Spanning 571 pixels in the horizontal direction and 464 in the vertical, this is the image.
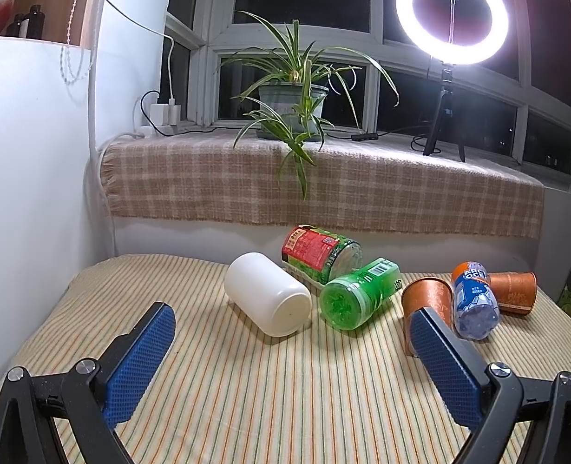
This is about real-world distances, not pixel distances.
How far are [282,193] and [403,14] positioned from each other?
1.608 feet

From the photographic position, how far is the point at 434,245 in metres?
0.498

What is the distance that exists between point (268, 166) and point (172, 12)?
32.40 inches

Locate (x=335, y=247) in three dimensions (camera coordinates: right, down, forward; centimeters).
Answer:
(6.6, 2.0, 37.7)

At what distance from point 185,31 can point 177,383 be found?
0.996 metres

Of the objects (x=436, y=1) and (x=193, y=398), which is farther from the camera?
(x=436, y=1)

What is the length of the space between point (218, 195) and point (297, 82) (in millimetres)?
259

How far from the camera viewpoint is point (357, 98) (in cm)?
110.7

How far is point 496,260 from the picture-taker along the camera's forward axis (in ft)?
1.679

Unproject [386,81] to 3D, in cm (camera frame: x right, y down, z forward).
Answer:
(43.4, -65.0, 105.9)

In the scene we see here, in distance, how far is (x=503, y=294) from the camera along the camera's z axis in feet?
1.107

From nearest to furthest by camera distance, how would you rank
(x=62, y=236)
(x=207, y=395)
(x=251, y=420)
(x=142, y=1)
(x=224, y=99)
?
(x=251, y=420) < (x=207, y=395) < (x=62, y=236) < (x=142, y=1) < (x=224, y=99)

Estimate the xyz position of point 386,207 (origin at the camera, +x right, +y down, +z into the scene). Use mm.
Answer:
(173, -42, 469)

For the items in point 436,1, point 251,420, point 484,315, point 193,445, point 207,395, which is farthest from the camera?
point 436,1

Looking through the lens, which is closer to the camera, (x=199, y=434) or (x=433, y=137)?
(x=199, y=434)

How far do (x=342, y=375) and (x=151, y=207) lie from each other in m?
0.416

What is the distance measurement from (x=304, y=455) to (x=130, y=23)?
78.6cm

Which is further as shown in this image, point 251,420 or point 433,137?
point 433,137

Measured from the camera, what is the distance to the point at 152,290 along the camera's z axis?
1.248 ft

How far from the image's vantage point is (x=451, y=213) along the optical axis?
470mm

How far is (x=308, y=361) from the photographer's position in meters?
0.290

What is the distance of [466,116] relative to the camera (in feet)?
3.625

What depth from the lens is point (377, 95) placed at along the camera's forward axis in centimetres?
107.0
